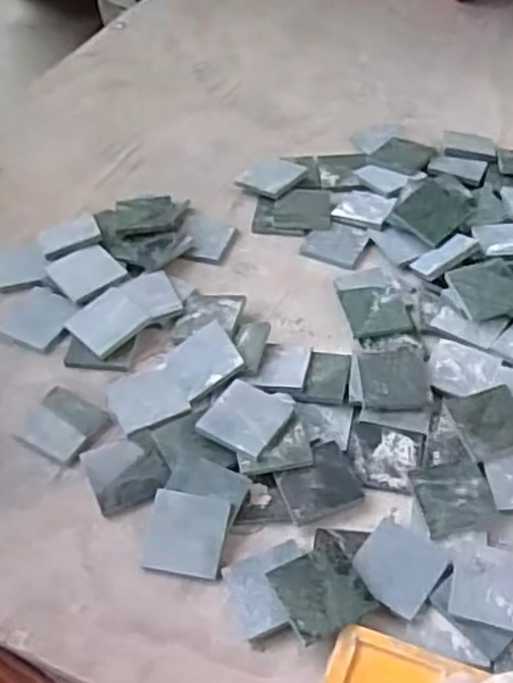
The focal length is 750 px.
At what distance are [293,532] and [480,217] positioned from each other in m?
0.325

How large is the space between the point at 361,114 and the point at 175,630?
0.541 m

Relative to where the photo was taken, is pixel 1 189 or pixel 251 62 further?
pixel 251 62

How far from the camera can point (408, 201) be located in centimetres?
64.4

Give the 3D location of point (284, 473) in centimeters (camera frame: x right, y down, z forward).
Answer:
(1.9, 8.8, 49.4)

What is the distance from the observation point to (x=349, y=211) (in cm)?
66.5

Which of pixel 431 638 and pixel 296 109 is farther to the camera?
pixel 296 109

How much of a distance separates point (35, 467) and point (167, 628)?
14.6cm

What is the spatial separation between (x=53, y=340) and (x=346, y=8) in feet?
1.844

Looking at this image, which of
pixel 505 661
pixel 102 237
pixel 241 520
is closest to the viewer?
pixel 505 661

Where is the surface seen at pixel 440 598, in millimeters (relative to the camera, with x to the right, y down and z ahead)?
(109, 152, 429)

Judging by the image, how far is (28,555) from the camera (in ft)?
1.556

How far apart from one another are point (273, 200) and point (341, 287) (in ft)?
0.386

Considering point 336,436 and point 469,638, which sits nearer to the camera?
point 469,638

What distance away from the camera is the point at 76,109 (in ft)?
2.529

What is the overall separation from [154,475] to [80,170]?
0.339 metres

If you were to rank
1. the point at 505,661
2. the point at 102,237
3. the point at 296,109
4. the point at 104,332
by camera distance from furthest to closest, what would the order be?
the point at 296,109, the point at 102,237, the point at 104,332, the point at 505,661

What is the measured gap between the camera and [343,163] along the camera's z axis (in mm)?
713

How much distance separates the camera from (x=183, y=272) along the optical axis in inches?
24.68

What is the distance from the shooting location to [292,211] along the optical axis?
672 mm

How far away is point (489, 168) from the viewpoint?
0.691 meters

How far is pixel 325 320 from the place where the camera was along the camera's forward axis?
0.600 meters

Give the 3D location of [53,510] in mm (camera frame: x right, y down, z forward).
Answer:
(-131, 110, 493)
